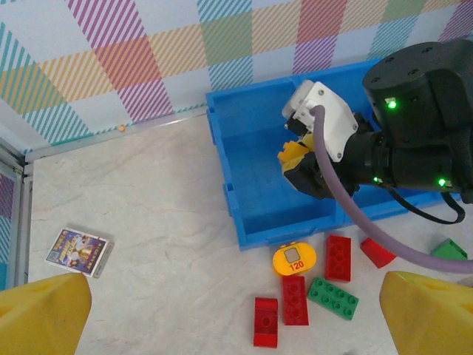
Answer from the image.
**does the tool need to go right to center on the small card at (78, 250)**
No.

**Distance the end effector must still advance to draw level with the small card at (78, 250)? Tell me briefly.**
The small card at (78, 250): 29.1 cm.

